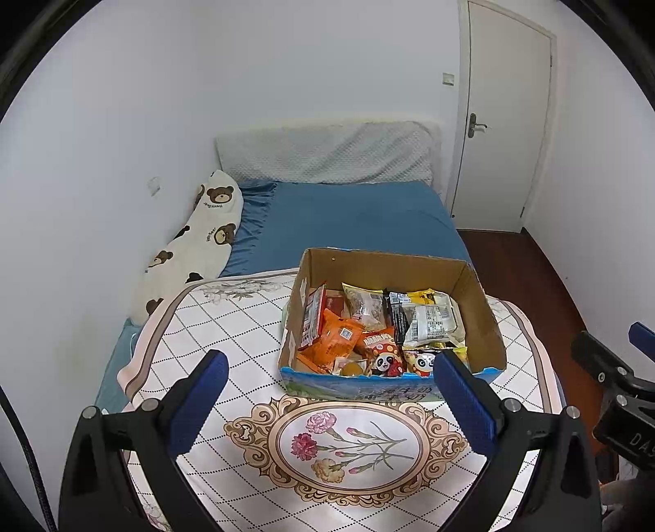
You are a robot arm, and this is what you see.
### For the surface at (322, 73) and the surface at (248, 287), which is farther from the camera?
surface at (322, 73)

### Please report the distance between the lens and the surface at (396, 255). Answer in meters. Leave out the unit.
0.451

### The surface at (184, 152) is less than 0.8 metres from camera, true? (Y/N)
N.

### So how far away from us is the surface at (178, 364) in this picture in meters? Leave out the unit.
0.379

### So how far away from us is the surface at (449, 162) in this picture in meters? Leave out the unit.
1.467

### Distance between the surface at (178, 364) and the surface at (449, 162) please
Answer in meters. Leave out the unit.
1.821

